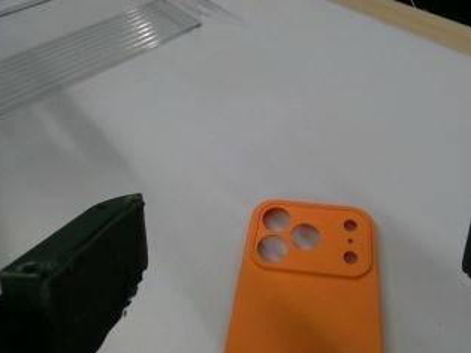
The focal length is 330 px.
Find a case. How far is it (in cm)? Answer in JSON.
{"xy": [307, 286], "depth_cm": 17.0}
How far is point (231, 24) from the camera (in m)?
0.364
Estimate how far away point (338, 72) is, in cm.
30.0
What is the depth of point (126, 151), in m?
0.252
